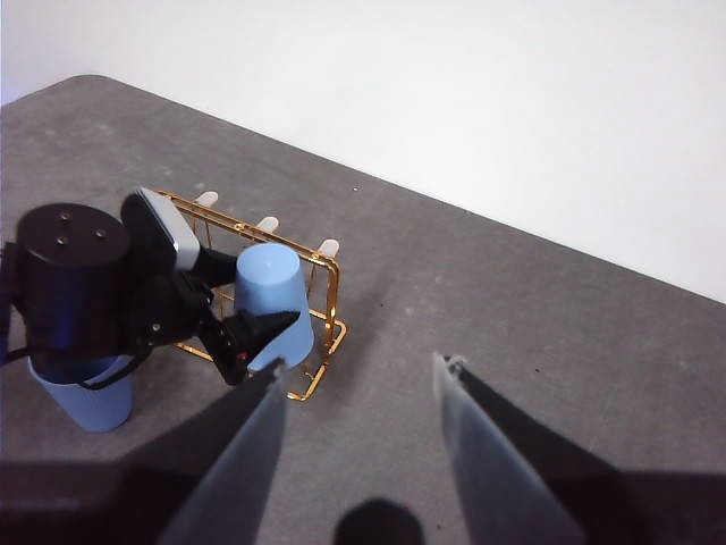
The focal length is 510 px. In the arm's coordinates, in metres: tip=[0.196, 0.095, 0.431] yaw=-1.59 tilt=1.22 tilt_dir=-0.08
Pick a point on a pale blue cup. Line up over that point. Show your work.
Pale blue cup: pixel (270, 284)
Where the gripper would land: below the image
Gap right in the image ≈ -0.048 m
Gap up in the image ≈ 0.195 m
Image right, in the arm's axes = (cos(yaw), sin(yaw)) = (cos(-1.59), sin(-1.59)) = (-0.019, -1.000)
Image up, in the arm's axes = (-sin(yaw), cos(yaw)) = (1.000, -0.019)
Move = gap right × image right + gap up × image up = -0.048 × (-0.019, -1.000) + 0.195 × (1.000, -0.019) = (0.196, 0.044) m
New position = tip + move = (0.196, 0.095) + (0.196, 0.044) = (0.392, 0.139) m
Length of the move = √(0.196² + 0.044²) = 0.201 m
Lined up to begin with (within 0.02 m)? 0.201 ≥ 0.02, so no
